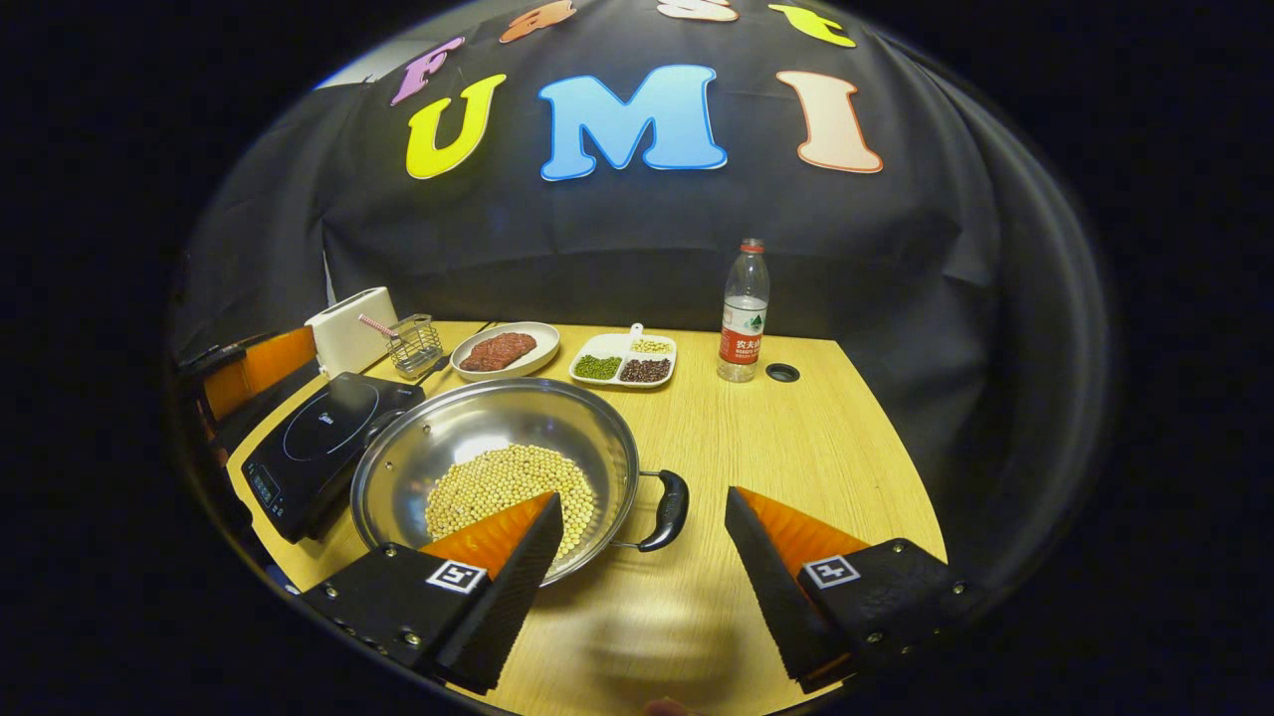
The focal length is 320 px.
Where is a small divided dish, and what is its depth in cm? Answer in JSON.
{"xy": [612, 344], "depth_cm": 56.3}
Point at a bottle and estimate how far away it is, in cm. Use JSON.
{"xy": [749, 276], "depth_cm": 38.8}
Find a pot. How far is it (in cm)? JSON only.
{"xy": [515, 411], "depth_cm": 35.1}
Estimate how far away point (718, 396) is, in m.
0.44
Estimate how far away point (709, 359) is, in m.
0.53
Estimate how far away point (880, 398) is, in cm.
57.6
